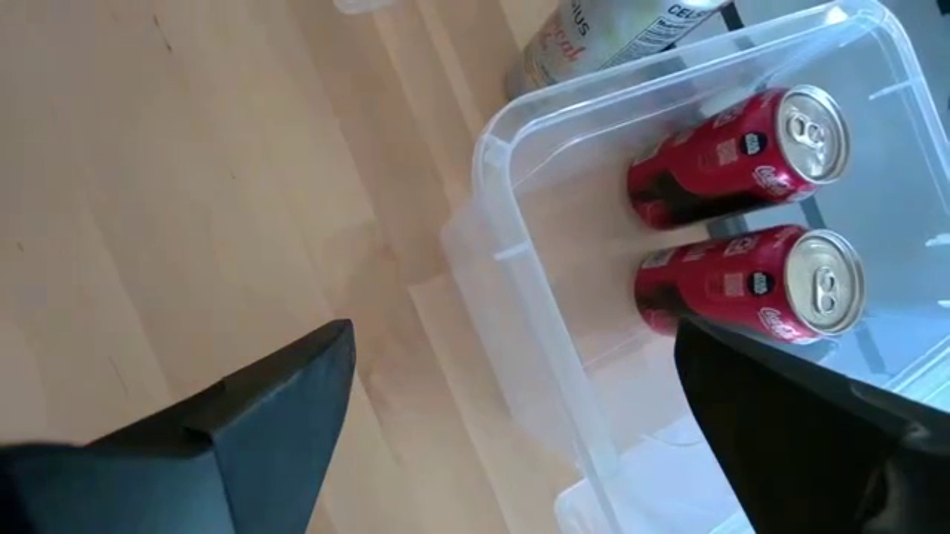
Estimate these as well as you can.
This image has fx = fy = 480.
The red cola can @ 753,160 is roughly 2in across.
